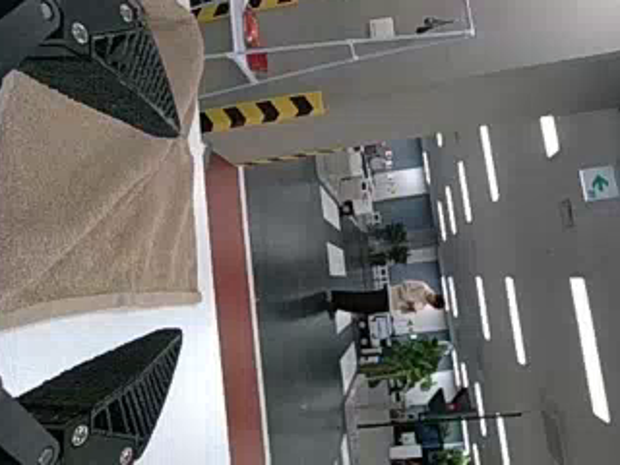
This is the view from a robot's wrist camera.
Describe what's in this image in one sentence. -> A sideways view of a black two-jaw gripper by a brown cloth on a white surface, with a person standing in a large indoor space with plants and ceiling lights behind.
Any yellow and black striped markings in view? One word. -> Yes
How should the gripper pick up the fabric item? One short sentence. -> Pinch a single edge or corner gently and lift slowly so it doesn't bunch up.
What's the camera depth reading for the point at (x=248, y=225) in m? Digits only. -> 3.40
